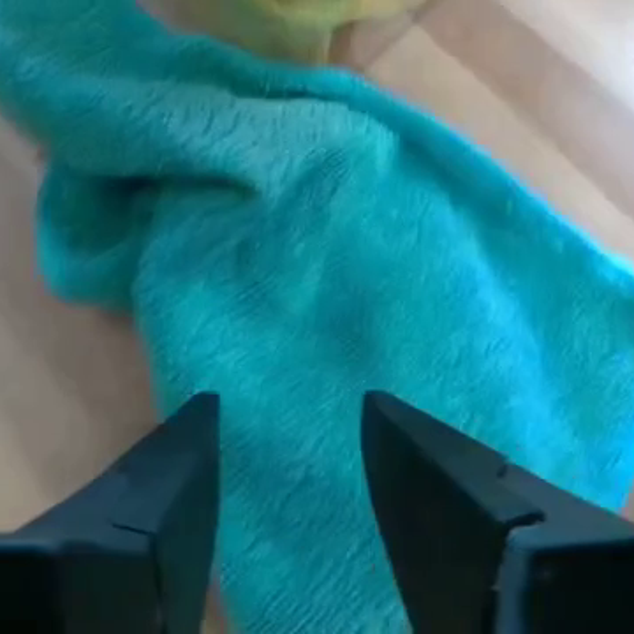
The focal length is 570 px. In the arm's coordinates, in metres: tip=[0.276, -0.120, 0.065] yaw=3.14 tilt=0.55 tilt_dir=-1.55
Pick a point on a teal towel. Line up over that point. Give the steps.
Teal towel: pixel (333, 263)
Spot straight below the gripper: (289, 419)
Gap right in the picture ≈ 0.013 m
Gap up in the picture ≈ 0.043 m
Picture right, in the arm's axes = (cos(yaw), sin(yaw)) = (cos(3.14), sin(3.14)) = (-1.000, 0.002)
Picture up, in the arm's axes = (-sin(yaw), cos(yaw)) = (-0.002, -1.000)
Move = gap right × picture right + gap up × picture up = 0.013 × (-1.000, 0.002) + 0.043 × (-0.002, -1.000) = (-0.013, -0.043) m
New position = tip + move = (0.276, -0.120) + (-0.013, -0.043) = (0.263, -0.163) m
Length of the move = √((-0.013)² + (-0.043)²) = 0.045 m
Lined up before moving (within 0.02 m)? 0.045 ≥ 0.02, so no
